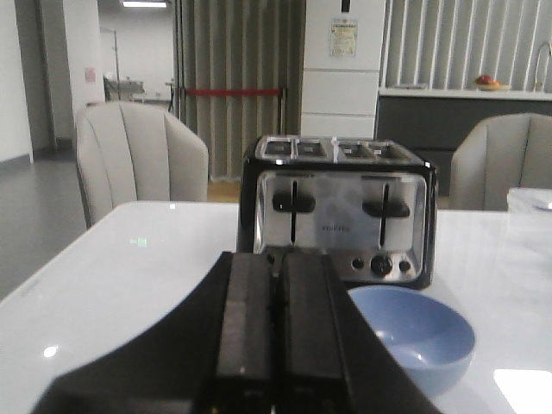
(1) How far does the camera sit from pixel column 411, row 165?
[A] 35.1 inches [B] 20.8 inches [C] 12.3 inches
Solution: B
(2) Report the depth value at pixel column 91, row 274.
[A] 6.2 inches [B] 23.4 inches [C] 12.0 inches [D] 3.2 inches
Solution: B
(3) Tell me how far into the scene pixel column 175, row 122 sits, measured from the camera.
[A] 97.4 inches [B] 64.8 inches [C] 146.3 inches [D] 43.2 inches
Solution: B
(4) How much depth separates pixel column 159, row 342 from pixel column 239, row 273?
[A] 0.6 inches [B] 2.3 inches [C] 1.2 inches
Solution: C
